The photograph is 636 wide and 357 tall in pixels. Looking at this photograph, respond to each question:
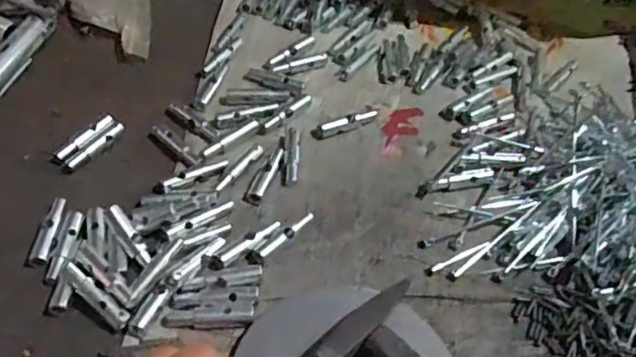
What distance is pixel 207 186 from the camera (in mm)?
440

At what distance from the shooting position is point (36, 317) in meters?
0.367

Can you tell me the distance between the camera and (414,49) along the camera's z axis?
1.837ft

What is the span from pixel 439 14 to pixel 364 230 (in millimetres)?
271

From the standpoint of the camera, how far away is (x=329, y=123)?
1.583 feet

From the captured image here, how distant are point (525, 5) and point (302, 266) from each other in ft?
1.287

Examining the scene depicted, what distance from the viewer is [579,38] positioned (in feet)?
1.961

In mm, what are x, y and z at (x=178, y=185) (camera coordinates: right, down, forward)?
(-98, 5, 430)

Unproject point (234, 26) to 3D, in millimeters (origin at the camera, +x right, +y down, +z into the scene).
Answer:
(-76, -139, 559)

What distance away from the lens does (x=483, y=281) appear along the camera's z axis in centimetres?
40.7

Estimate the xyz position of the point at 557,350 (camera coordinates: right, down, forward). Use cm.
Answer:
(14.8, 10.7, 37.7)

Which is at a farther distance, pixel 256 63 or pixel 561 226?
pixel 256 63

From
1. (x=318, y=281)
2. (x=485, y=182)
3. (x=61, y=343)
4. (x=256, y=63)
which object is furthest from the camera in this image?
(x=256, y=63)

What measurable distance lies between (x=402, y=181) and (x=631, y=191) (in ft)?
0.527

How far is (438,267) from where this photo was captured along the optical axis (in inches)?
16.07

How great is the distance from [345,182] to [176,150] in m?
0.128

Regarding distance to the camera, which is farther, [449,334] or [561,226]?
[561,226]

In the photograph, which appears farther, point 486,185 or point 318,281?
point 486,185

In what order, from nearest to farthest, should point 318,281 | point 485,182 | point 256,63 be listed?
point 318,281, point 485,182, point 256,63

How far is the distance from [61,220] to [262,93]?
18.9 centimetres

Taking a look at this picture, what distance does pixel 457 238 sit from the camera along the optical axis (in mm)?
427

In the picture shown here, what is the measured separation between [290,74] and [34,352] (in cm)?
29.4

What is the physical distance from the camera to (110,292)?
0.363 m
